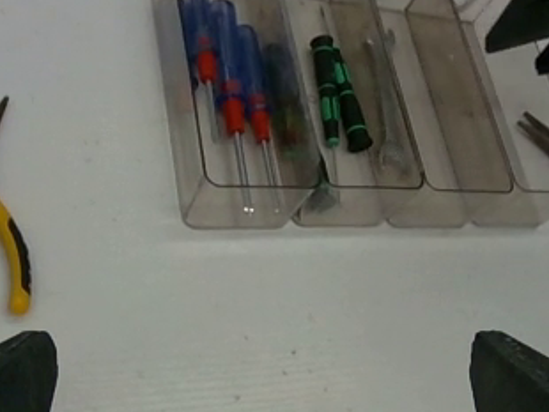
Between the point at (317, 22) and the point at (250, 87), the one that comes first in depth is the point at (250, 87).
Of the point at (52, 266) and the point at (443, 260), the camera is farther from the point at (443, 260).
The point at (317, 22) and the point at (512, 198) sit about 21.9 centimetres from each other.
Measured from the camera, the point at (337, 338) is 45.3 centimetres away.
